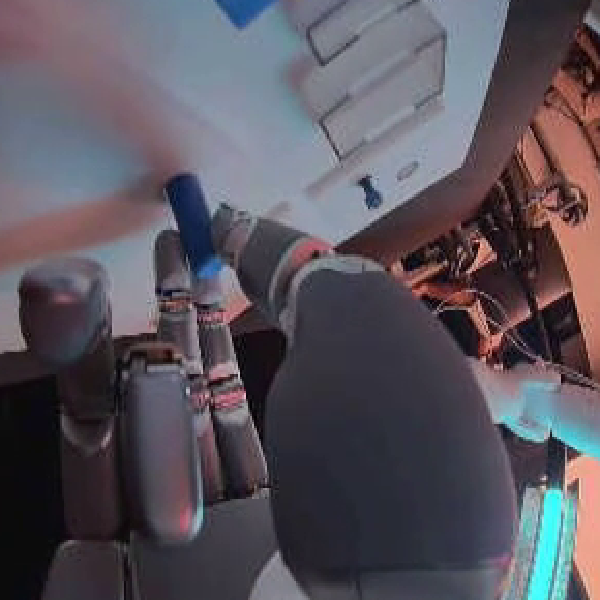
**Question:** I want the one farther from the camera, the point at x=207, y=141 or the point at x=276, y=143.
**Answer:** The point at x=276, y=143

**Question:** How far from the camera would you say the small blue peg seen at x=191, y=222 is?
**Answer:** 11.3 centimeters

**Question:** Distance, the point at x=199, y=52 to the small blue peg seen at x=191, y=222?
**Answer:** 5.6 centimeters

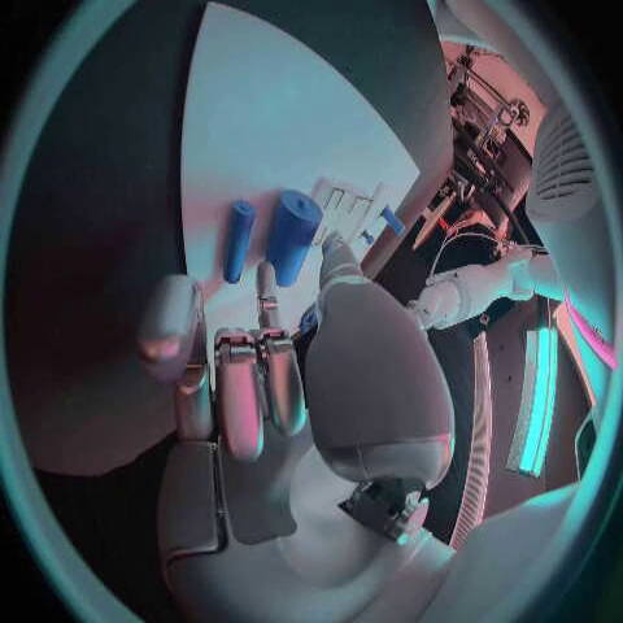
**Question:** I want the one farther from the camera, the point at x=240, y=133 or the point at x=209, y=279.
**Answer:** The point at x=209, y=279

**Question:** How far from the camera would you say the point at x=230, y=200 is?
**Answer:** 9.2 centimeters

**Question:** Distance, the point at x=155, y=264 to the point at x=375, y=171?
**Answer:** 22.4 centimeters

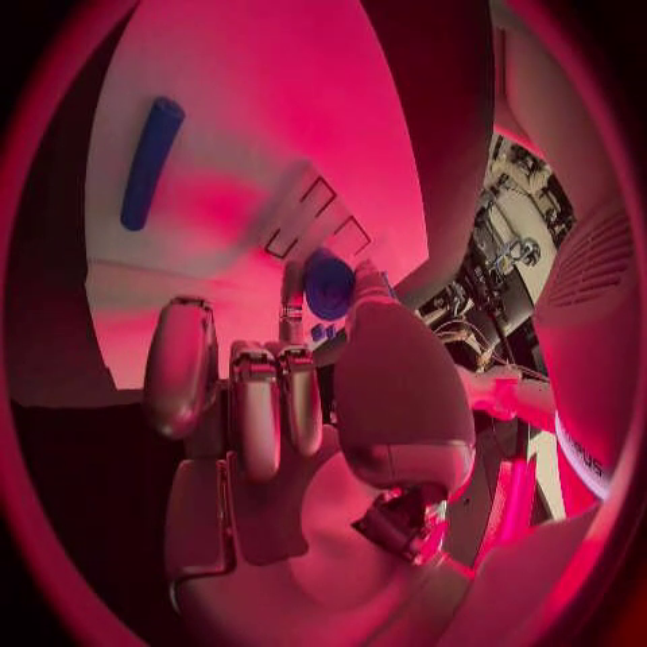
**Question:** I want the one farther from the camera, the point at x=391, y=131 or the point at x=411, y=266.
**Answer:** The point at x=411, y=266

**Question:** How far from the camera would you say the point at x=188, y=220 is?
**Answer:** 8.6 centimeters

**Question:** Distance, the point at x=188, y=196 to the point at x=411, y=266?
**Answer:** 32.4 centimeters

